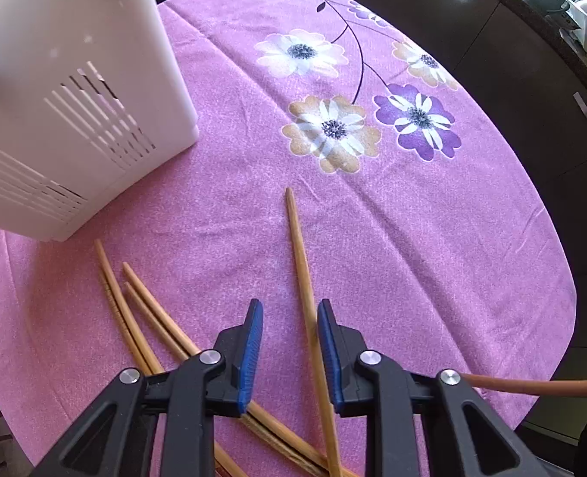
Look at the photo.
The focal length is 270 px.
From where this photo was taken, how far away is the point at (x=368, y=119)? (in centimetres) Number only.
16.5
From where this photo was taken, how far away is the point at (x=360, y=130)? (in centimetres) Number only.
16.2
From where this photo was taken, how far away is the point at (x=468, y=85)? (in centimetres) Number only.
43.9
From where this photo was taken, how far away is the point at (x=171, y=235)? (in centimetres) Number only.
14.2
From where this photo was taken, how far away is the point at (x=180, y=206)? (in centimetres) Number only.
14.6
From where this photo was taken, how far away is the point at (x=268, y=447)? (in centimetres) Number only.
12.0
